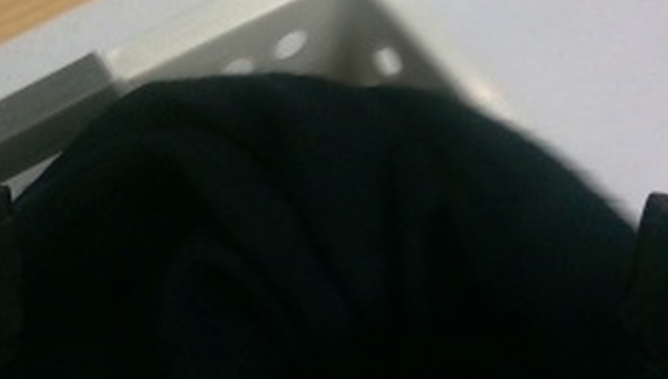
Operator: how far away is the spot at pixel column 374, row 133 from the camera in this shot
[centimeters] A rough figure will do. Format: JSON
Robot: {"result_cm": 13}
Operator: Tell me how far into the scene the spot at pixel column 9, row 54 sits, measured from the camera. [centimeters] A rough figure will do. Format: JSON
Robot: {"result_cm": 22}
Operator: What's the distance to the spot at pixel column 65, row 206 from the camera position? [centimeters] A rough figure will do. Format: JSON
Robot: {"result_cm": 11}
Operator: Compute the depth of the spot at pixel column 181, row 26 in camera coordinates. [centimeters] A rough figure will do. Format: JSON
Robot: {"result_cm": 13}
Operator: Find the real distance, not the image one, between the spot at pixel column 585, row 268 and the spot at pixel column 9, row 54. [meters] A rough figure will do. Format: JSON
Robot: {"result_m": 0.21}
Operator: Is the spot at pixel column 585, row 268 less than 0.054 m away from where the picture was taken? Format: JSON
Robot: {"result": false}
